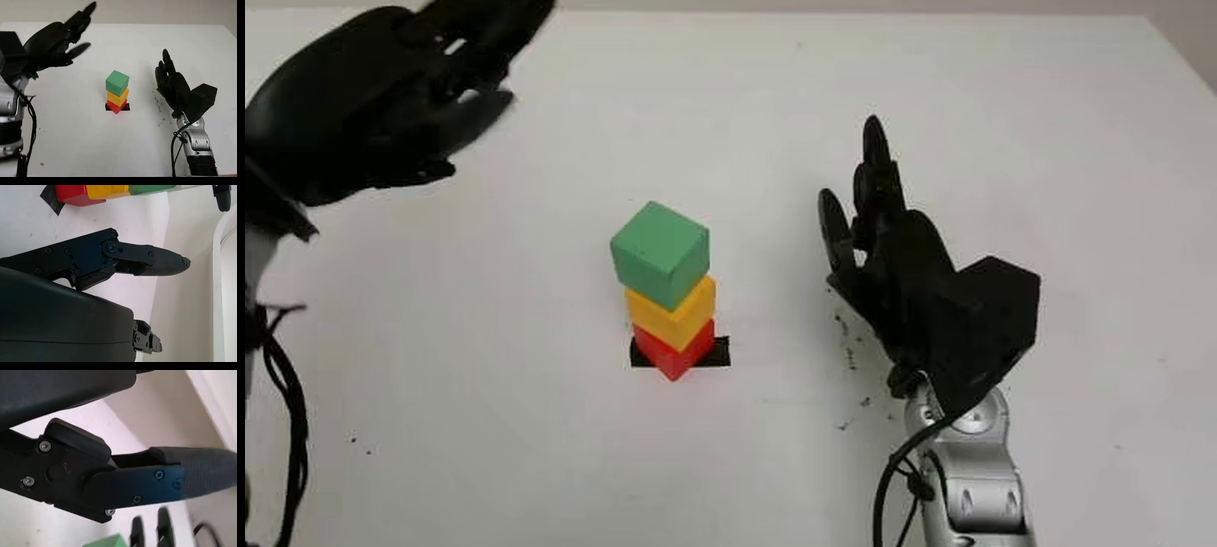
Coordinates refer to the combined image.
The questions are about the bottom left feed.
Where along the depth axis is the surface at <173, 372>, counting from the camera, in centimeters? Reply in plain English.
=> The distance between the lens and the surface at <173, 372> is 46.3 cm.
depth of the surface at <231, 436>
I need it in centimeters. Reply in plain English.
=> The z-distance from the camera to the surface at <231, 436> is 57.6 cm.
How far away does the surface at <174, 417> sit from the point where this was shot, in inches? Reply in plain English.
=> The range from the camera to the surface at <174, 417> is 22.1 in.
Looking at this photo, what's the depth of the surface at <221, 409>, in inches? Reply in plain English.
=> From the lens, the surface at <221, 409> is about 20.4 in away.
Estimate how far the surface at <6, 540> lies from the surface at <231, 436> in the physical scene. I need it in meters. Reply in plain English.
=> A straight line from the surface at <231, 436> to the surface at <6, 540> would be 0.527 m long.
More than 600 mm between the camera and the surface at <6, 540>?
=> No
